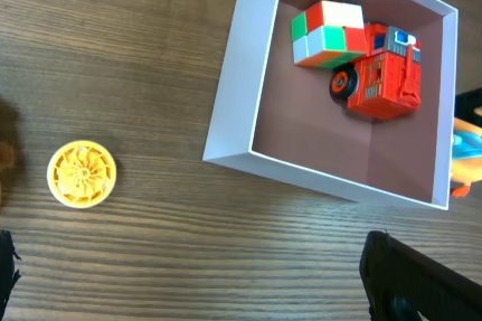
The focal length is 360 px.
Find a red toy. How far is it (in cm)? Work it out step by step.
Position in the image: (376, 81)
Opposite edges: (369, 114), (394, 27)
Size in the image = √((394 - 369)² + (114 - 27)²) = 91 px
Real size ≈ 8.6 cm
Distance = focal length × real size / size in the image = 360 × 8.6 / 91 = 34.0 cm
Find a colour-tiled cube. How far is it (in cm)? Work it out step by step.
Position in the image: (327, 28)
Opposite edges: (292, 34), (364, 34)
Size in the image = 364 - 292 = 72 px
Real size ≈ 6.8 cm
Distance = focal length × real size / size in the image = 360 × 6.8 / 72 = 34.0 cm
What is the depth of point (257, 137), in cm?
35.4
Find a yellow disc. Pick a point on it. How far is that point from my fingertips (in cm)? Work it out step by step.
Where the fingertips would meet: pixel (186, 249), depth ≈ 9.5 cm
Yellow disc: pixel (81, 168), depth ≈ 27.2 cm
Forward = object depth - fingertip depth = 27.2 - 9.5 = 17.7 cm
Right of the fingertips ≈ -8.1 cm
Down from the fingertips ≈ 0.2 cm
Straight-line distance = √(forward² + right² + down²) = √(17.7² + (-8.1)² + 0.2²) = 19.5 cm
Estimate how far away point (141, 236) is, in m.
0.31
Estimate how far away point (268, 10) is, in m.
0.28
